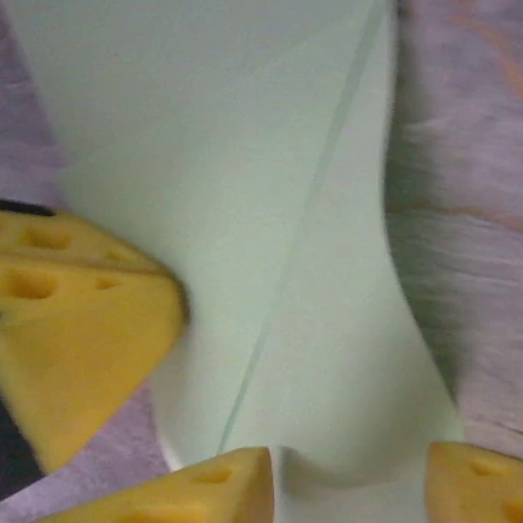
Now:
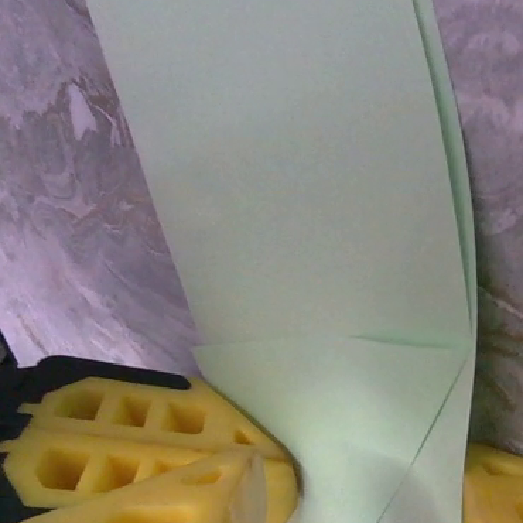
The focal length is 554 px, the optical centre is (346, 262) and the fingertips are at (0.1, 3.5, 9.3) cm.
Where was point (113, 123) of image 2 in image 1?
out of view
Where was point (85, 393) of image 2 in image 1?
out of view
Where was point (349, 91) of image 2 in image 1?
out of view
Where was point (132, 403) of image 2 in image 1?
out of view
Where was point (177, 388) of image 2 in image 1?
[36, 214]
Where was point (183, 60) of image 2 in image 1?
out of view
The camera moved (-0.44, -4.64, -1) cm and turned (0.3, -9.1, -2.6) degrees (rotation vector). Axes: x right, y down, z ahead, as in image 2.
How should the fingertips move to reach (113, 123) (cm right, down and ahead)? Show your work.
In image 1: out of view, so can't triangulate
Depth by eye ≈ 16.5 cm
Right of the camera = (x − centre x) × depth ÷ focal length = (113 − 346) × 16.5 ÷ 554 = -6.9 cm
Down from the camera = (y − centre y) × depth ÷ focal length = (123 − 262) × 16.5 ÷ 554 = -4.1 cm
From the fingertips = (right, down, depth) − fingertips = (-6.9, -4.1, 16.5) − (0.1, 3.5, 9.3) = (-7.0, -7.6, 7.2) cm
Would closing now pinch that exact spot? no
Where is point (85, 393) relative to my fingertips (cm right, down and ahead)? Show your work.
In image 1: out of view, so can't triangulate
Depth by eye ≈ 13.7 cm
Right of the camera = (x − centre x) × depth ÷ focal length = (85 − 346) × 13.7 ÷ 554 = -6.5 cm
Down from the camera = (y − centre y) × depth ÷ focal length = (393 − 262) × 13.7 ÷ 554 = 3.2 cm
From the fingertips = (right, down, depth) − fingertips = (-6.5, 3.2, 13.7) − (0.1, 3.5, 9.3) = (-6.6, -0.3, 4.4) cm
Would closing now pinch that exact spot? no
